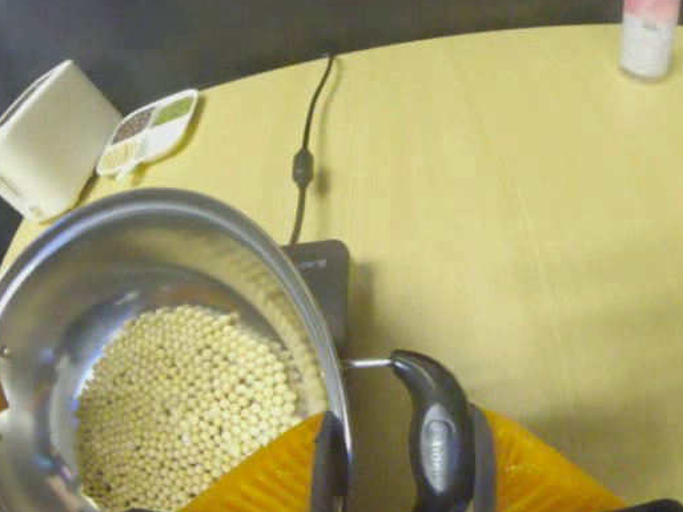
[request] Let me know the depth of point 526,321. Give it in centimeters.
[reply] 27.2 cm.
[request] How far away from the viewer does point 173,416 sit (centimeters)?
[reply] 22.6 cm.
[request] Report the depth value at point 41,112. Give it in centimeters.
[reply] 41.4 cm.
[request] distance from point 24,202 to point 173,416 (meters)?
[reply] 0.415 m.
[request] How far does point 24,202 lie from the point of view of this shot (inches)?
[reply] 17.2 in.
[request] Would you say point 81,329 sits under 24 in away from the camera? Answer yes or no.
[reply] Yes.
